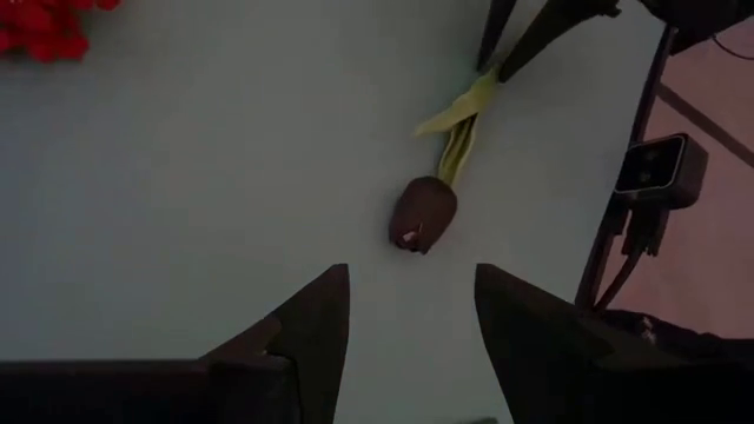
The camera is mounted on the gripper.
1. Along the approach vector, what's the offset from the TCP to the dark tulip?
Around 121 mm forward.
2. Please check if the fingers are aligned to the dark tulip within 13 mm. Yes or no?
No
